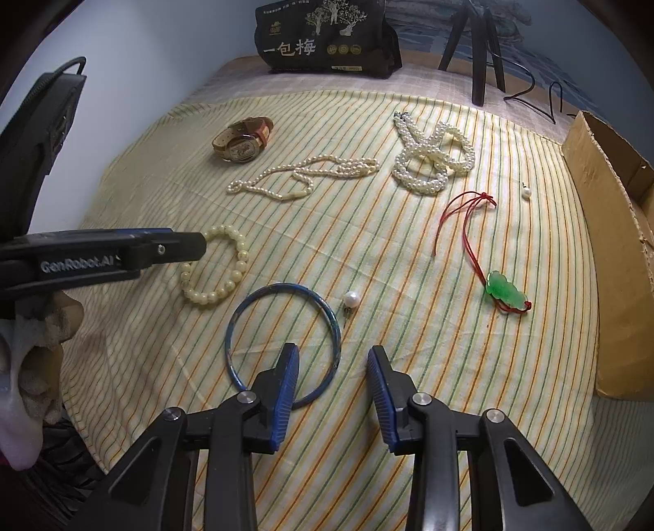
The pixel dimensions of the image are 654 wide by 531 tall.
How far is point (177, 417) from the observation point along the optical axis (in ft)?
0.192

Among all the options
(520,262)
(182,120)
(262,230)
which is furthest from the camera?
(182,120)

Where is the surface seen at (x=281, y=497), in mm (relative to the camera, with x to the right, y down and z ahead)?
(-25, 124, 91)

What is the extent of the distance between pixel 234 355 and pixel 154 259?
0.073m

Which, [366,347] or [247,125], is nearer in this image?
[366,347]

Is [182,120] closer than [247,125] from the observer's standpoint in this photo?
No

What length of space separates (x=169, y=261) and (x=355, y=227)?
118 millimetres

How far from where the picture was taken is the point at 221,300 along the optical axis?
15.5cm

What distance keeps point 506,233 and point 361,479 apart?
0.171m

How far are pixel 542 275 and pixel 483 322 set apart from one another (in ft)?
0.196

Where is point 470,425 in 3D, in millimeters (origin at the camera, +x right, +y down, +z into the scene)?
(47, 51, 60)

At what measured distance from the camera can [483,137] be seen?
0.185 meters

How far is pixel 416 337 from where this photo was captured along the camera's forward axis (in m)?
0.122

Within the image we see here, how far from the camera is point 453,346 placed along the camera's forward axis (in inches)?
4.52

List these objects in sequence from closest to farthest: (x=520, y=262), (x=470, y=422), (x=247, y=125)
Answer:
1. (x=470, y=422)
2. (x=520, y=262)
3. (x=247, y=125)

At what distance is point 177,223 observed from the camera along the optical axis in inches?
7.81

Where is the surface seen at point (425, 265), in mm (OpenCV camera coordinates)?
(57, 0, 138)

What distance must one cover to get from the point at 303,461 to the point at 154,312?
15.3 centimetres

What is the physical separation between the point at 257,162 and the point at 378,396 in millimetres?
212

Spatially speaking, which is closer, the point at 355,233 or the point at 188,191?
the point at 355,233

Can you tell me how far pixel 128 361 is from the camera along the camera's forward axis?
14.7cm

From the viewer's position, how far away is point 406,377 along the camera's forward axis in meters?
0.088

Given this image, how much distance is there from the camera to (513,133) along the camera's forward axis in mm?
185
